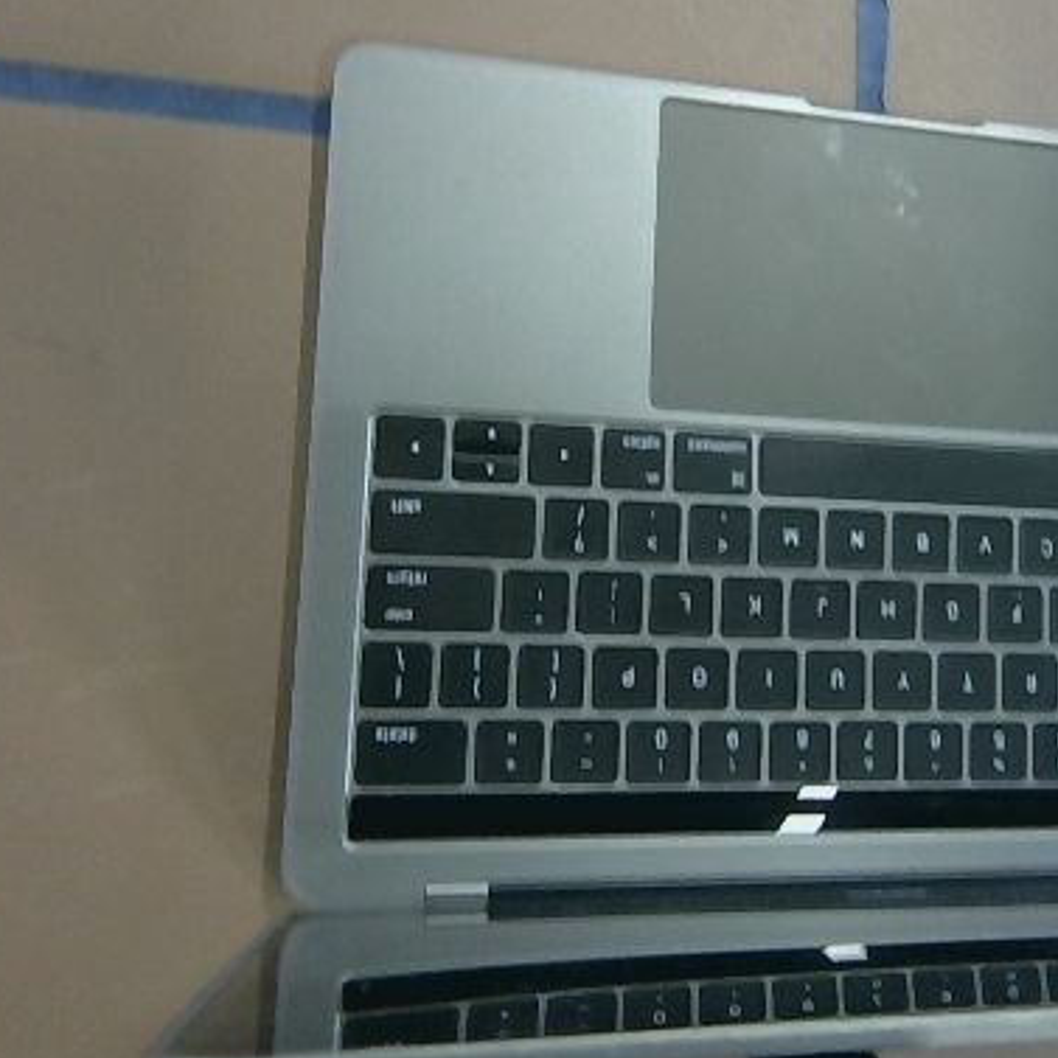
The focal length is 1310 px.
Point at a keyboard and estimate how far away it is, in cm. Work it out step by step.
Location: (632, 630)
Edge pixels: (836, 439), (836, 826)
Size in the image = 826 − 439 = 387 px
True size ≈ 10.3 cm
Distance from the camera = focal length × true size / size in the image = 1310 × 10.3 / 387 = 34.9 cm
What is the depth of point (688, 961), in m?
0.243
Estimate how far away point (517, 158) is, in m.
0.342
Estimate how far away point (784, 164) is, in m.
0.361
